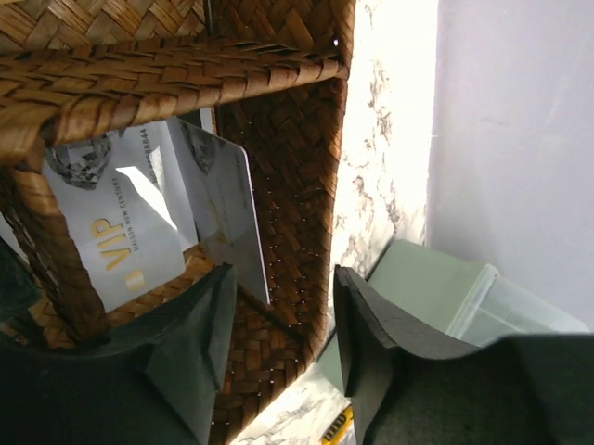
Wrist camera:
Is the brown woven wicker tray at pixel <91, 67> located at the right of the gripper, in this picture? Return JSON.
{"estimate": false}
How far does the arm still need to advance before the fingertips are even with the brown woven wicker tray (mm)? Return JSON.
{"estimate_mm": 20}
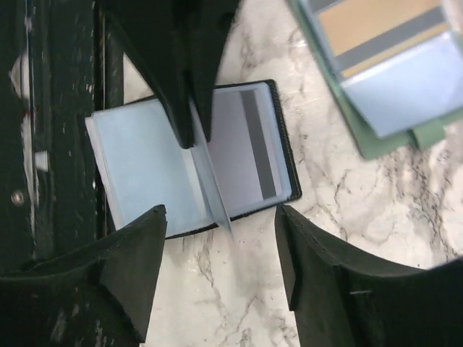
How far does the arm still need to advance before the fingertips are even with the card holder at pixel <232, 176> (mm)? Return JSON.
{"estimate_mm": 57}
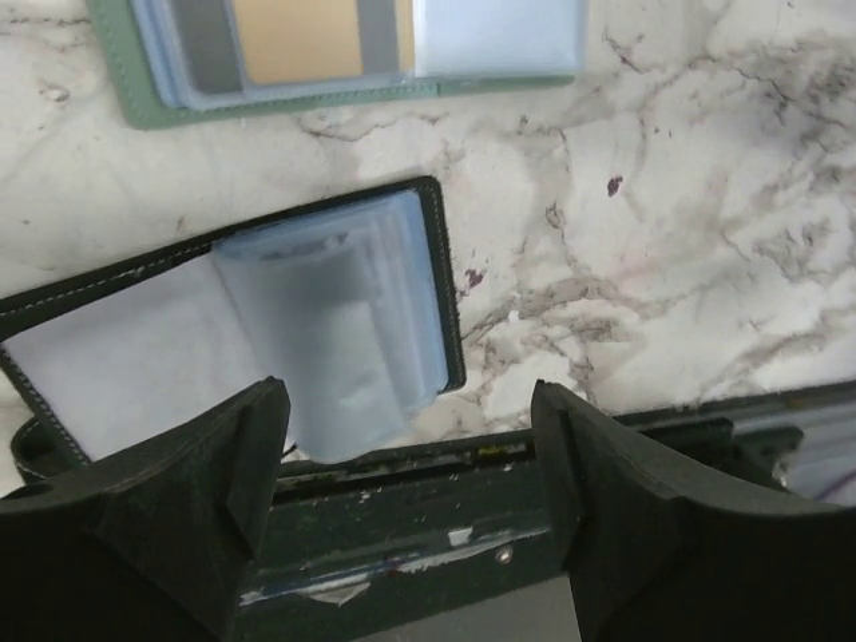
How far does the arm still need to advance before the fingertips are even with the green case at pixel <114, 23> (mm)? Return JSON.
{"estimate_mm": 70}
